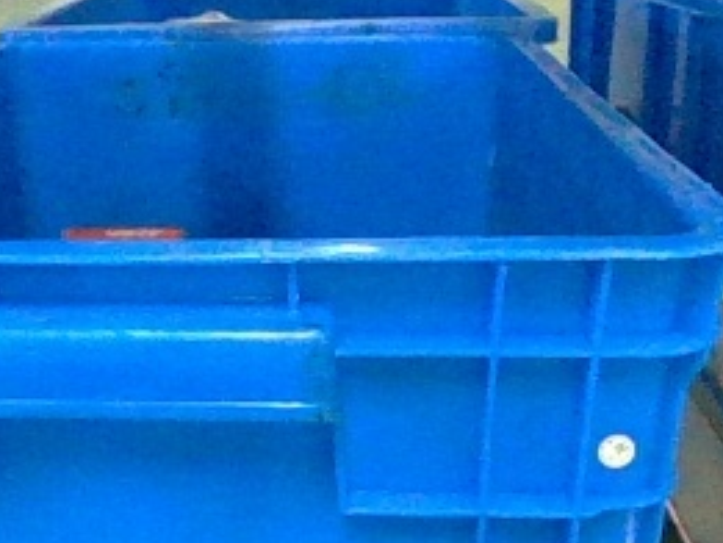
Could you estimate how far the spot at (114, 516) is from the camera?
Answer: 30.8 cm, roughly.
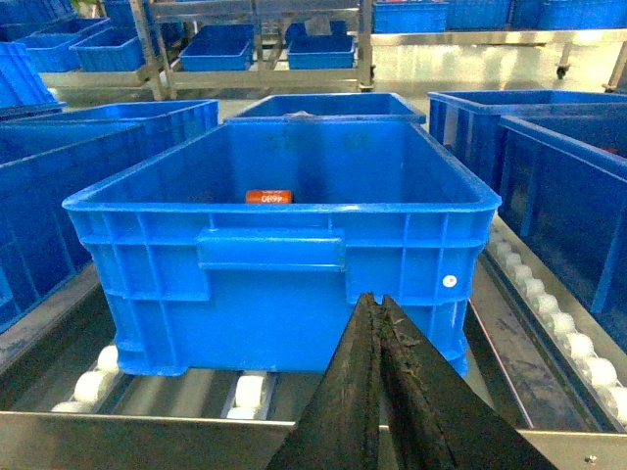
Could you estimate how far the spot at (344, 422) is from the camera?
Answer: 6.6 cm, roughly.
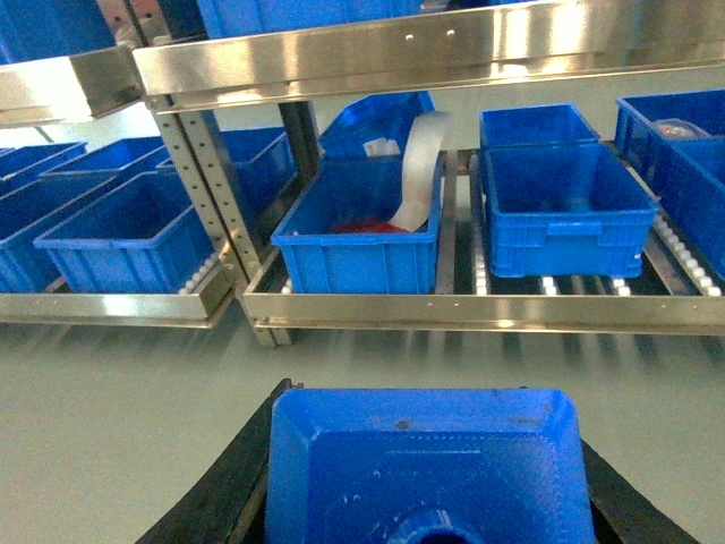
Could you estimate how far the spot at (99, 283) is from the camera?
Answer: 120.4 cm, roughly.
